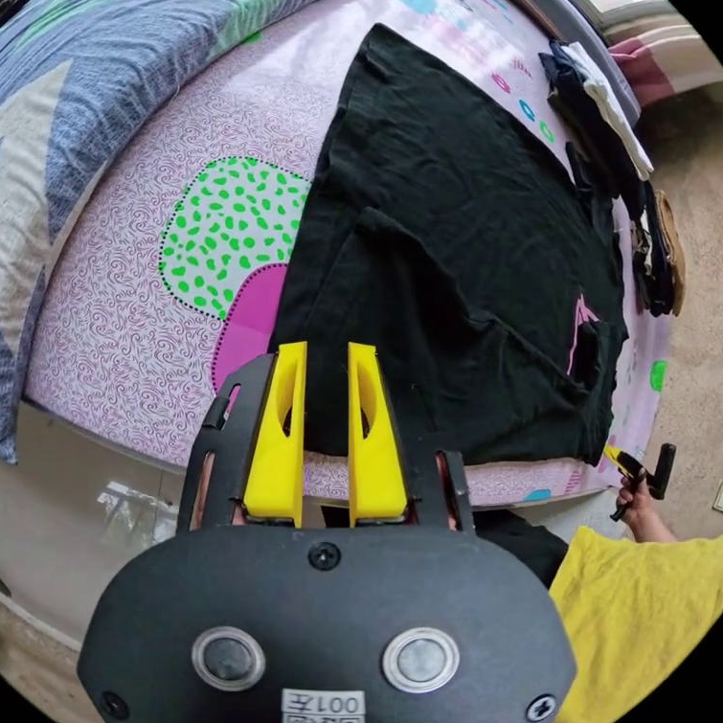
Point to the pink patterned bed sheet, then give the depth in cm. column 162, row 316, 15 centimetres
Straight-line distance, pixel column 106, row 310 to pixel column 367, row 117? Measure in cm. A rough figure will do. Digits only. 28
